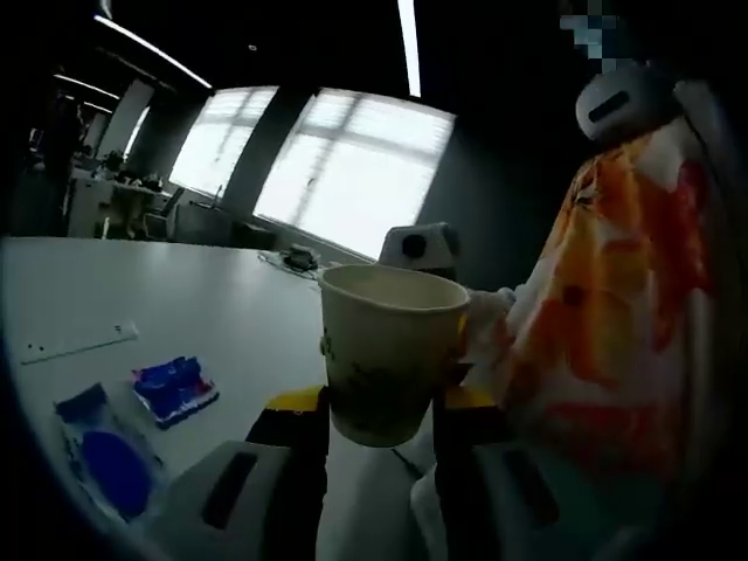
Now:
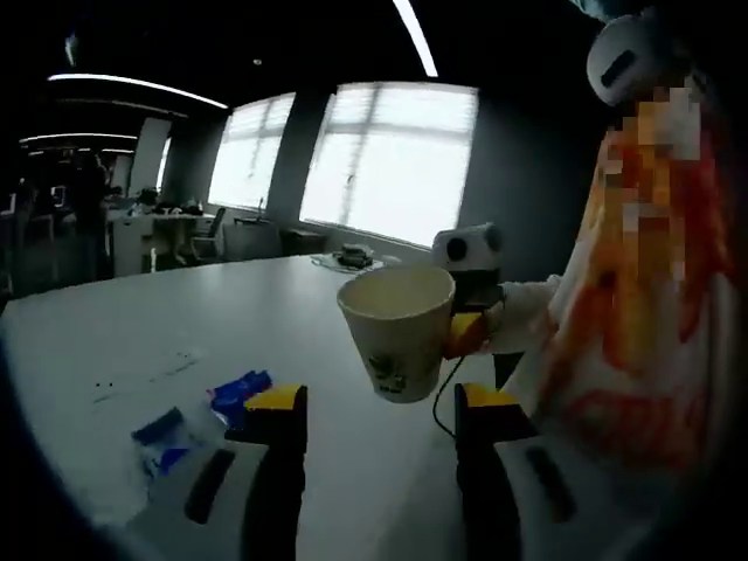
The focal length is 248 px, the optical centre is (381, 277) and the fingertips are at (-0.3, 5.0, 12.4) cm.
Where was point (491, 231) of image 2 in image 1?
[450, 231]
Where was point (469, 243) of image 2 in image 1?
[428, 239]
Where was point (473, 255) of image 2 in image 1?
[432, 251]
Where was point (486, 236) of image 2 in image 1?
[446, 234]
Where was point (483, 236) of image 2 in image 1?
[442, 233]
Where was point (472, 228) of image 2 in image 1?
[432, 225]
